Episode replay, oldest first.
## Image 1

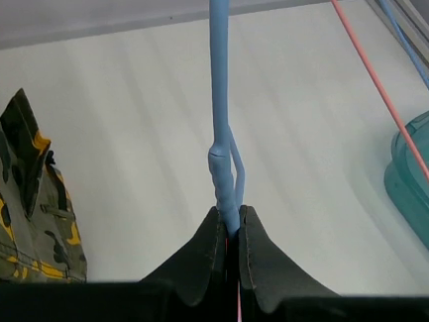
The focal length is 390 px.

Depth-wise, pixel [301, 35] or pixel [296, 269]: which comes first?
Pixel [296, 269].
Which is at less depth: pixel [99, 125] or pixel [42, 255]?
Pixel [42, 255].
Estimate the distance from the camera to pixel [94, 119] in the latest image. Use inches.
Around 22.1 inches.
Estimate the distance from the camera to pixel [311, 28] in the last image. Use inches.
Around 29.1 inches.
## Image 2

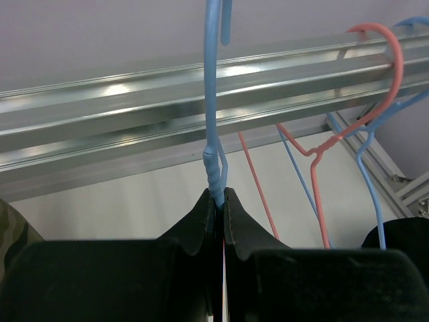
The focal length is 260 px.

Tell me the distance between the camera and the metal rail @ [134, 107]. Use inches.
Around 3.9 inches.
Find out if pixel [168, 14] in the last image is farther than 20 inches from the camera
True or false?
False.
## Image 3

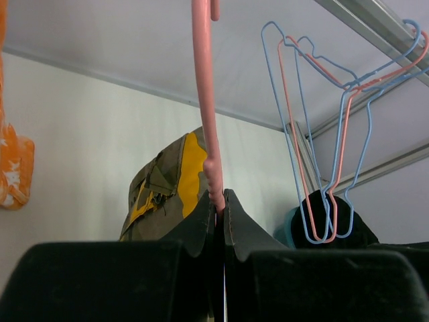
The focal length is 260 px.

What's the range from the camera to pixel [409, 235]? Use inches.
Around 31.0 inches.
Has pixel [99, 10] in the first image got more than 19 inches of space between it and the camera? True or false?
True.
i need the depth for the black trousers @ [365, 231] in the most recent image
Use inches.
Around 27.7 inches.
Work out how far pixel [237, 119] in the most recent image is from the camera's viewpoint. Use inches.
Around 34.5 inches.
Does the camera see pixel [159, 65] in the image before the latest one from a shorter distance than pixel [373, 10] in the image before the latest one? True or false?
True.
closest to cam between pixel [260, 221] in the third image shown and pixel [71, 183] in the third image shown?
Pixel [71, 183] in the third image shown.
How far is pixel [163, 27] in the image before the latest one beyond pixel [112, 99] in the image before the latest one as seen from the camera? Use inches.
Around 11.7 inches.
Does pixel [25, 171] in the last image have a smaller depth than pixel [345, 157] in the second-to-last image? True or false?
True.
